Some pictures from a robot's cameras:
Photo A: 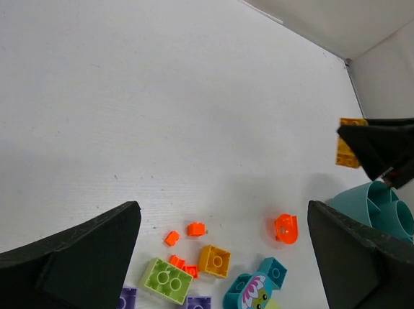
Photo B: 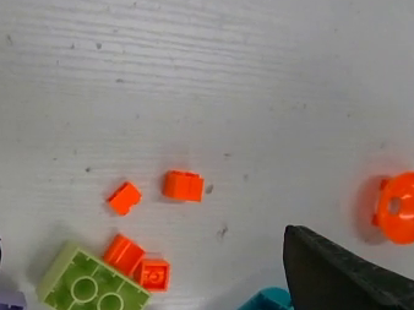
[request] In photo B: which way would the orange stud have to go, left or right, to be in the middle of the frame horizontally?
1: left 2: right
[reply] 2
